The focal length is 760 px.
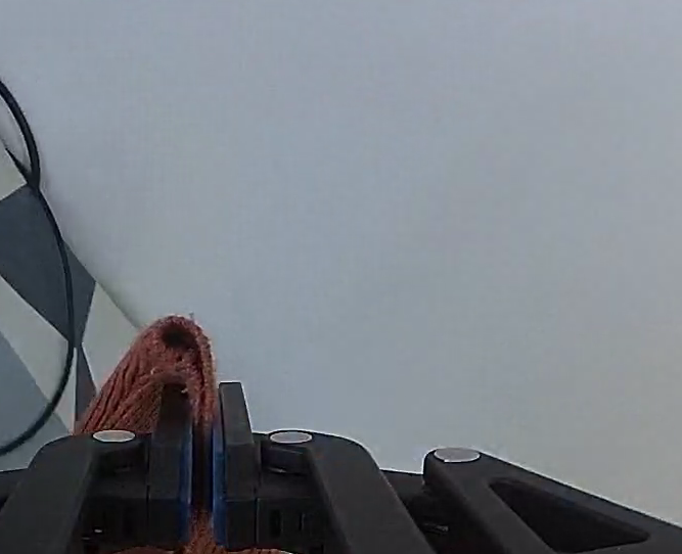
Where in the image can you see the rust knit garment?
(160, 365)

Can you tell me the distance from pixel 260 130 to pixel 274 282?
0.103 m

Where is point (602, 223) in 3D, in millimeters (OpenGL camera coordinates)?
(167, 31, -463)

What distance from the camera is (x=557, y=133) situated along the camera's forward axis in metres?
0.440

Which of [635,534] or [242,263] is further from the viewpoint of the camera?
[242,263]

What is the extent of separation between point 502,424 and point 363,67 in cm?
27.1

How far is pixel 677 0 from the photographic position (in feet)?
1.302

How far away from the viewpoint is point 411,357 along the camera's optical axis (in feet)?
1.700

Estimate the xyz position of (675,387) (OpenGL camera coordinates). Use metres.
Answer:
(0.246, -0.082, -0.515)

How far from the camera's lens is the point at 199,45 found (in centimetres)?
43.6

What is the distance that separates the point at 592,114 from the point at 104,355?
0.337 metres

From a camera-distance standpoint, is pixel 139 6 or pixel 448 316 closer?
pixel 139 6

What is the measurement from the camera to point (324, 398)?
0.536 meters

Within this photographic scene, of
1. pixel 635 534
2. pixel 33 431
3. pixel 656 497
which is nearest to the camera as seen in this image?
pixel 635 534

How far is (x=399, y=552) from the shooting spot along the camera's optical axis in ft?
0.249

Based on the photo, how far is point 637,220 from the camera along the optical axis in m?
0.460

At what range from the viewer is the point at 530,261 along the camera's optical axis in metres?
0.481

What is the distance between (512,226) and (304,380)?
178 mm
